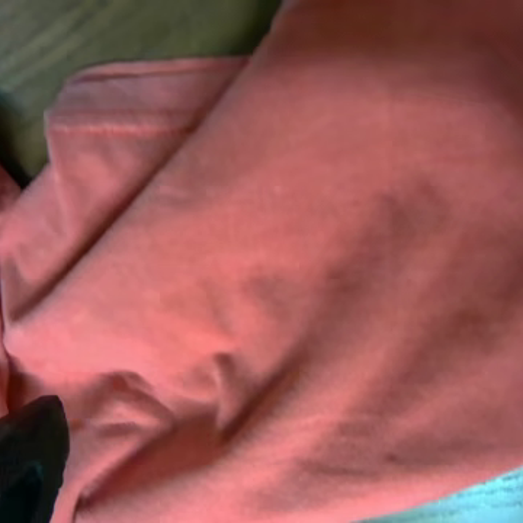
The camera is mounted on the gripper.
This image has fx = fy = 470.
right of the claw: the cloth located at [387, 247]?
yes
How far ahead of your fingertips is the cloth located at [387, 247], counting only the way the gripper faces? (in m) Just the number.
0.074
